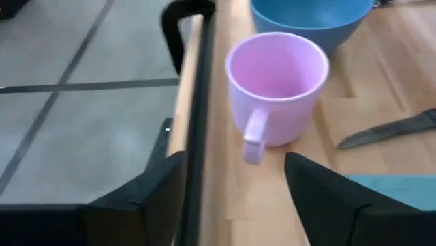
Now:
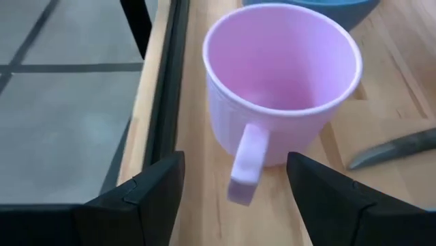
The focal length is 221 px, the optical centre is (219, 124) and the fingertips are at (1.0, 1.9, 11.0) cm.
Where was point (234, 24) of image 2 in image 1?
[247, 47]
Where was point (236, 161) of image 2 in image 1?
[247, 129]
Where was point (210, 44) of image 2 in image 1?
[231, 61]
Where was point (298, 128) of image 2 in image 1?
[287, 110]
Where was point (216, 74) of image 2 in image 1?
[236, 79]
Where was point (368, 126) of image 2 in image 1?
[355, 118]
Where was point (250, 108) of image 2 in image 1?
[256, 98]
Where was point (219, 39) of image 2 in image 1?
[237, 58]
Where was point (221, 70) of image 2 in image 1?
[240, 77]
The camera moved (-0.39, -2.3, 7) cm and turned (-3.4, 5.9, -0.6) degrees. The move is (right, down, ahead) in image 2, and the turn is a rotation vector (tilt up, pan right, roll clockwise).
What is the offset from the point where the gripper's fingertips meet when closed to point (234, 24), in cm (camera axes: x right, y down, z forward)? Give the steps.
Same point in image 1: (247, 47)
Lens distortion: small, but the parallax is too slight for a reliable depth
Estimated depth ~ 13.7 cm
Right of the camera = (x - centre x) * depth / focal length = (234 - 219) * 13.7 / 221 = 0.9 cm
Down from the camera = (y - centre y) * depth / focal length = (24 - 124) * 13.7 / 221 = -6.2 cm
From the fingertips = (right, down, depth) - fingertips = (0.9, -6.2, 13.7) - (1.0, 1.9, 11.0) = (-0.1, -8.1, 2.7) cm
Between the fingers? no
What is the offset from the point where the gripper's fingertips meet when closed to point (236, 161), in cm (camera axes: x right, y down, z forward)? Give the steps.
Same point in image 1: (247, 129)
Lens distortion: small
With the camera's turn undone = (247, 129) rotated by (3.4, -5.9, 0.6) degrees = (224, 116)
Shift in y = 116 - 161 = -45 px
Pixels from centre = 116 - 124 = -8 px
Depth = (focal length * move down - pixels from centre * move ahead) / shift = (221 * (-2.3) - (-8) * 7) / (-45) = (-508.3 - (-56)) / (-45) = -452.3 / (-45) = 10.1 cm
Right of the camera = (x - centre x) * depth / focal length = (236 - 219) * 10.1 / 221 = 0.8 cm
Down from the camera = (y - centre y) * depth / focal length = (161 - 124) * 10.1 / 221 = 1.7 cm
From the fingertips = (right, down, depth) - fingertips = (0.8, 1.7, 10.1) - (1.0, 1.9, 11.0) = (-0.2, -0.2, -0.9) cm
Between the fingers? yes
